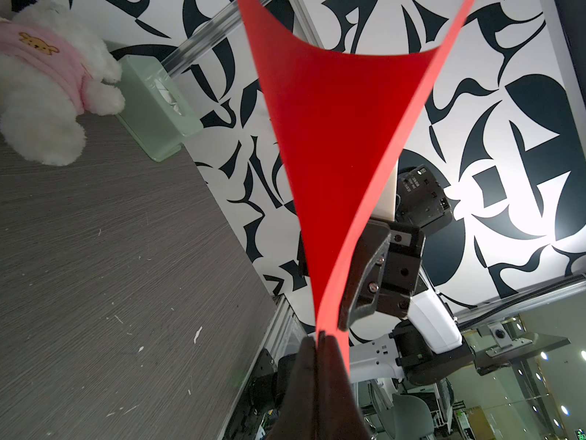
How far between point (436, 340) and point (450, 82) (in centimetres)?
58.4

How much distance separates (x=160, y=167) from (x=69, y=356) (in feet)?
1.311

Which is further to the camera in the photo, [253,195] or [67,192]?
[253,195]

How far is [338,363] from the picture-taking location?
3.07 inches

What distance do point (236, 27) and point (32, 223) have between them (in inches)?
24.97

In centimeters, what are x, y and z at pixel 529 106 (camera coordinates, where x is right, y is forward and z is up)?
(59.9, 55.8, 26.8)

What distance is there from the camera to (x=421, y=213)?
0.239m

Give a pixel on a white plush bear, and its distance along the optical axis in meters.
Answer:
(32,76), 0.362 meters

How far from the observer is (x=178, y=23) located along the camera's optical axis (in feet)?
2.068

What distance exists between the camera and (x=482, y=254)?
2.205 feet

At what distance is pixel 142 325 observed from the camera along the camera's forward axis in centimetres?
44.3

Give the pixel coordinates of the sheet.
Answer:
[336, 153]

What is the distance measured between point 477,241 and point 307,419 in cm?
80.7

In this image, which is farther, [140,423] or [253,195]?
[253,195]

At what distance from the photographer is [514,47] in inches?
21.18

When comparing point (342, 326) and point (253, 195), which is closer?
point (342, 326)

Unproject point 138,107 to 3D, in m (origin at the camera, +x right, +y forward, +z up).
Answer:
(-0.334, 0.560, 0.230)

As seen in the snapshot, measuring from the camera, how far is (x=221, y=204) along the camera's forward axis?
2.751 feet

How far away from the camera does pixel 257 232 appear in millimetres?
835
